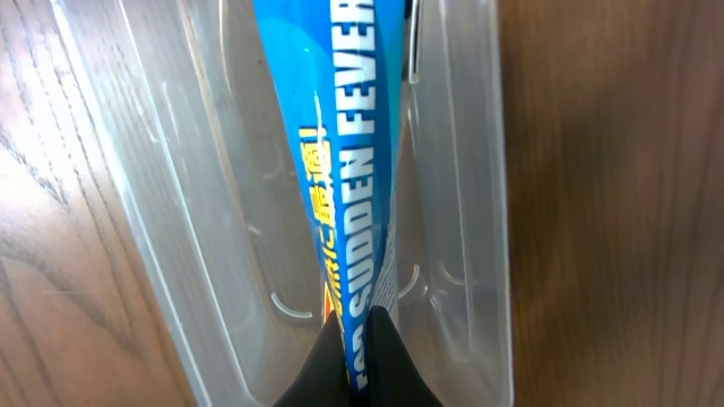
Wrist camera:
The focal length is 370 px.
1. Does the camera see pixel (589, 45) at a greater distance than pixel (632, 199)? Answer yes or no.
No
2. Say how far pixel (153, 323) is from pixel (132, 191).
92 mm
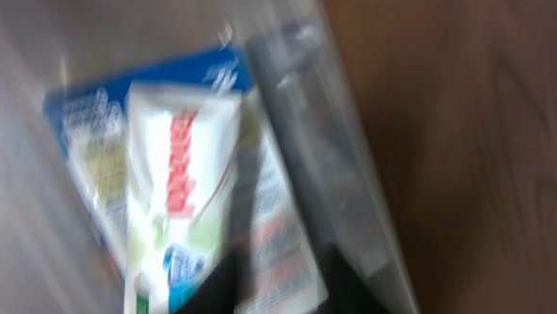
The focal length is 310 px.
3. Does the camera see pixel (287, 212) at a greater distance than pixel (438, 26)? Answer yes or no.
No
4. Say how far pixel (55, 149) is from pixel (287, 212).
137 mm
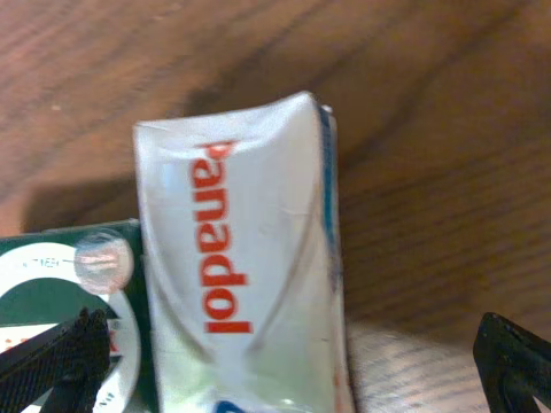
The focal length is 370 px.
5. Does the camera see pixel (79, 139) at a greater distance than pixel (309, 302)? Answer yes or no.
Yes
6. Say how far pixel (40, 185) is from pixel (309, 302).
109 mm
